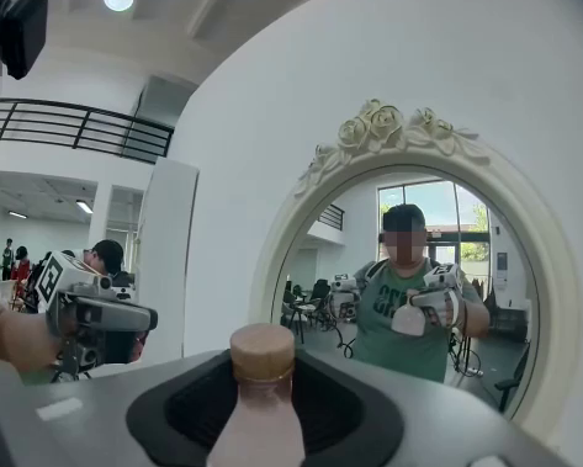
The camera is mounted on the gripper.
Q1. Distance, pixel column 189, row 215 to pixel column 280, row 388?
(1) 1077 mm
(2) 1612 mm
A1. 1

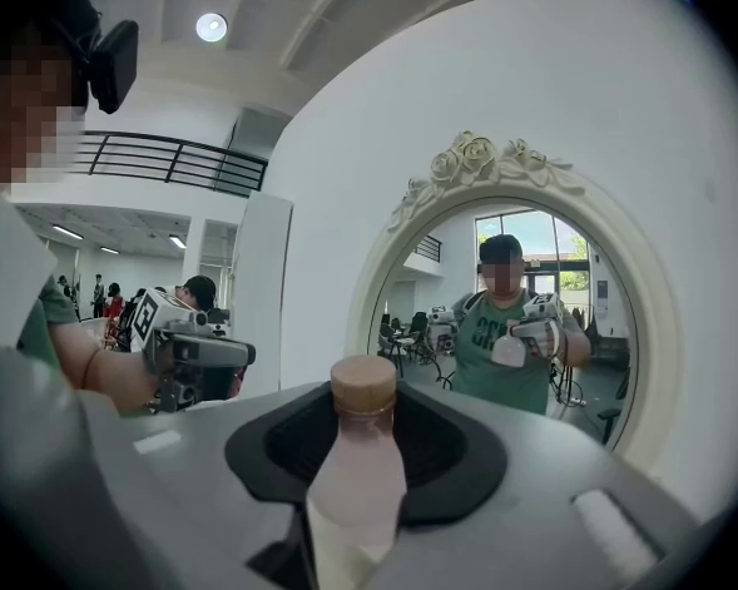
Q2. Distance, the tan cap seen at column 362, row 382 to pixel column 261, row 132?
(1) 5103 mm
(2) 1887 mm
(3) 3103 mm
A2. 1

